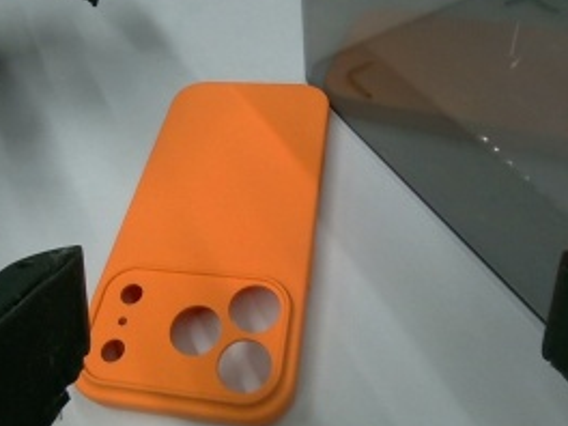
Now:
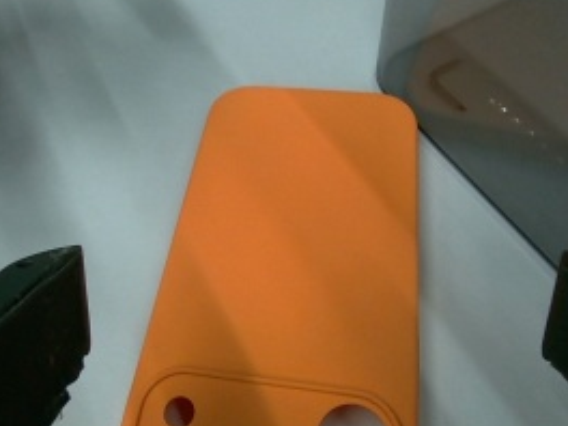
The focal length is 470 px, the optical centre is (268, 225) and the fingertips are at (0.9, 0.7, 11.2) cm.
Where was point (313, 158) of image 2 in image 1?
[247, 130]
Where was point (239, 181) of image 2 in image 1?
[190, 147]
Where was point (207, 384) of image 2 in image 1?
[153, 275]
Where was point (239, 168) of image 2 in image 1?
[191, 138]
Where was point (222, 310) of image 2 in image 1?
[169, 229]
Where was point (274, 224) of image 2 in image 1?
[213, 175]
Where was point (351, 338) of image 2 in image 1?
[261, 244]
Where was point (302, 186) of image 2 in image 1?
[237, 149]
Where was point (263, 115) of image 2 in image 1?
[212, 101]
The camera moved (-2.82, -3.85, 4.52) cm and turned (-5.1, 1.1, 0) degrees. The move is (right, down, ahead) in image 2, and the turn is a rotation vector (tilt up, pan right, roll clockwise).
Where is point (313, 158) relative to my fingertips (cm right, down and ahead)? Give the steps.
Same point in image 1: (247, 130)
Lens distortion: small
Without the rotation = (247, 130) rotated by (5.1, -1.1, 0) degrees = (237, 85)
Shift in x = 237 - 313 = -76 px
Pixels from centre = 237 - 268 = -31 px
Depth = (focal length * move right - pixels from centre * move ahead) / shift = (470 * (-2.82) - (-31) * 4.52) / (-76) = (-1325.4 - (-140.12)) / (-76) = -1185.28 / (-76) = 15.6 cm
Right of the camera = (x - centre x) * depth / focal length = (313 - 268) * 15.6 / 470 = 1.5 cm
Down from the camera = (y - centre y) * depth / focal length = (158 - 225) * 15.6 / 470 = -2.2 cm
From the fingertips = (right, down, depth) - fingertips = (1.5, -2.2, 15.6) - (0.9, 0.7, 11.2) = (0.6, -2.9, 4.4) cm
Between the fingers? no
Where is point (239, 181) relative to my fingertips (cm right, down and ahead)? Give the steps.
Same point in image 1: (190, 147)
Lens distortion: small
Without the rotation = (190, 147) rotated by (5.1, -1.1, 0) degrees = (179, 103)
Shift in y = 103 - 181 = -78 px
Pixels from centre = 103 - 225 = -122 px
Depth = (focal length * move down - pixels from centre * move ahead) / shift = (470 * (-3.85) - (-122) * 4.52) / (-78) = (-1809.5 - (-551.44)) / (-78) = -1258.06 / (-78) = 16.1 cm
Right of the camera = (x - centre x) * depth / focal length = (239 - 268) * 16.1 / 470 = -1.0 cm
Down from the camera = (y - centre y) * depth / focal length = (181 - 225) * 16.1 / 470 = -1.5 cm
From the fingertips = (right, down, depth) - fingertips = (-1.0, -1.5, 16.1) - (0.9, 0.7, 11.2) = (-1.9, -2.2, 4.9) cm
Between the fingers? no
